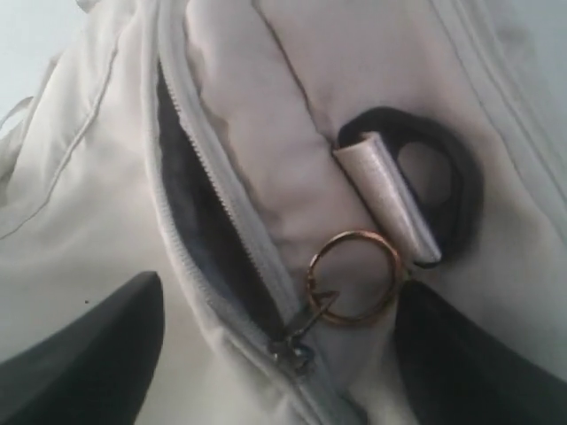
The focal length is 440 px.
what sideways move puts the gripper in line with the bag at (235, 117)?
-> 0.5 inches left
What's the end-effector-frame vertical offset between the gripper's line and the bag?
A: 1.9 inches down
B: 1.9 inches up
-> B
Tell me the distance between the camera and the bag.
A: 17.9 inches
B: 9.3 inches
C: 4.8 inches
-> C
